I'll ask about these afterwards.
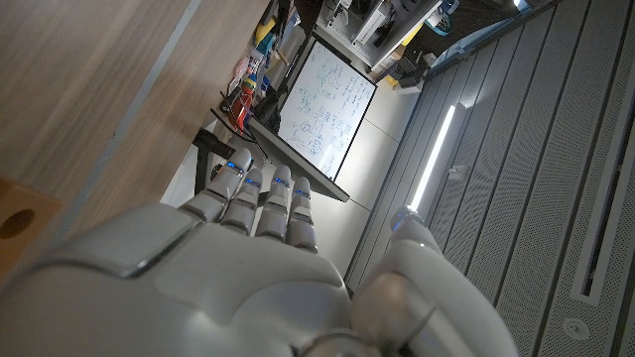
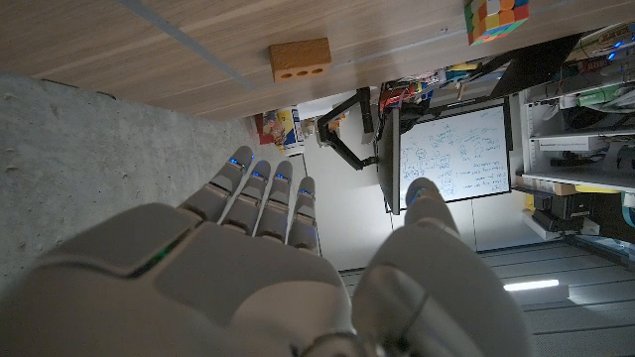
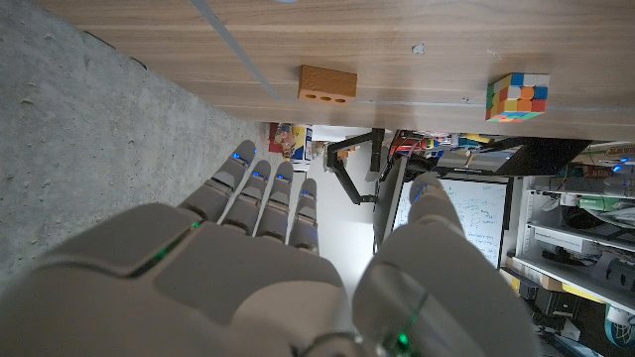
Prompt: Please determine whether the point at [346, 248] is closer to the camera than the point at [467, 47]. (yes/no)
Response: No.

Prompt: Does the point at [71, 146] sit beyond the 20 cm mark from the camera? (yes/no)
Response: Yes.

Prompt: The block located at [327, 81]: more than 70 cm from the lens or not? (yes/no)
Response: No.

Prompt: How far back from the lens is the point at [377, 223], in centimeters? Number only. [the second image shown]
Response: 251

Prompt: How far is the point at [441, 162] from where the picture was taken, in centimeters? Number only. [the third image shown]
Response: 216

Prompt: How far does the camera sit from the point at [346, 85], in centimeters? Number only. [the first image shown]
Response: 218

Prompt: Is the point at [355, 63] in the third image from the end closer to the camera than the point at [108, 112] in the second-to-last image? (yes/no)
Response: No.

